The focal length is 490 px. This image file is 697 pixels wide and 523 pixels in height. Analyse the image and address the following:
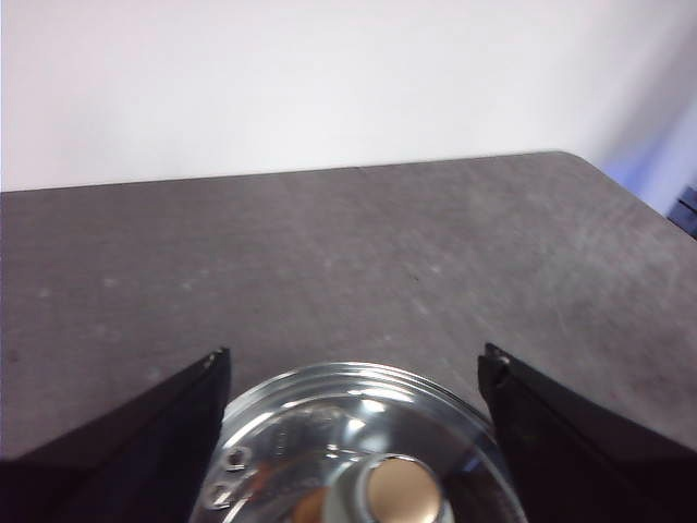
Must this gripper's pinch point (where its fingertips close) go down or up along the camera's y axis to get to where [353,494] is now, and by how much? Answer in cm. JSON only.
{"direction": "down", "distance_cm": 9.0}

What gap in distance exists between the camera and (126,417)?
0.091 metres

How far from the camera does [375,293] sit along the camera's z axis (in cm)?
64.8

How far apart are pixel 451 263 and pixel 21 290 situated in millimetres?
543

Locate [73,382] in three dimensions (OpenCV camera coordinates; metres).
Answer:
(-0.266, 0.113, 0.467)

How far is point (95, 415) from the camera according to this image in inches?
17.57

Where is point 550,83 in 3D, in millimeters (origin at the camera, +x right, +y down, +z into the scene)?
(386, -357, 991)

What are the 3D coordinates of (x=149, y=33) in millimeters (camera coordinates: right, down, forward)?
(-248, -275, 596)

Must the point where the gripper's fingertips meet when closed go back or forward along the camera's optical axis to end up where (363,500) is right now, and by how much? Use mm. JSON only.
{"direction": "forward", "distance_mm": 112}

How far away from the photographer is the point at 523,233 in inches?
33.35

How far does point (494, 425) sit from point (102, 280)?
0.554 m

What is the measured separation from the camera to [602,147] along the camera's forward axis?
1.248 meters

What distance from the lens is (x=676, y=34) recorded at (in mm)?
1058

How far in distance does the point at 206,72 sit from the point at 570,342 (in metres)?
0.599

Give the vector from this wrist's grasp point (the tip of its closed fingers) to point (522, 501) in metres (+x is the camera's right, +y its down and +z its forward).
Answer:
(0.037, 0.026, -0.023)

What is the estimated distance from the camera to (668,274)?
83.7 centimetres

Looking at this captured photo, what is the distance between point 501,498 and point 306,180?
605 mm

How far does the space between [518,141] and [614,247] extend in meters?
0.328

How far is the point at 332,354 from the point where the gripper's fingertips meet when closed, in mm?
428

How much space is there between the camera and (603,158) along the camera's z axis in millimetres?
1285

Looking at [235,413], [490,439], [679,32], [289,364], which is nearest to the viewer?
[235,413]

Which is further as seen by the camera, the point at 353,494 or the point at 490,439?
the point at 490,439

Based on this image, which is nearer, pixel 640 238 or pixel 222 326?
pixel 222 326

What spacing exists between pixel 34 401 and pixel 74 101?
366mm

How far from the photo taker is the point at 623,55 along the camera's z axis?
103.1 centimetres

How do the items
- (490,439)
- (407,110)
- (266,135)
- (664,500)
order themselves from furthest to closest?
(407,110), (266,135), (490,439), (664,500)

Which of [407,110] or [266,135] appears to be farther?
[407,110]
